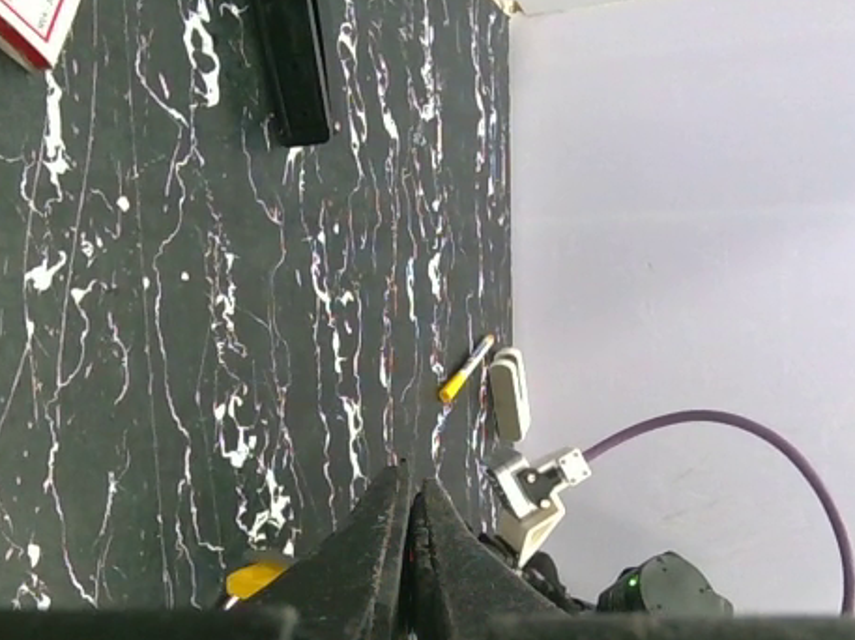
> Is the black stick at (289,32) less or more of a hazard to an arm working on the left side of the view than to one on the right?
More
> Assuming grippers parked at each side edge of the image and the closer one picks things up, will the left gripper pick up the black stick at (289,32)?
Yes
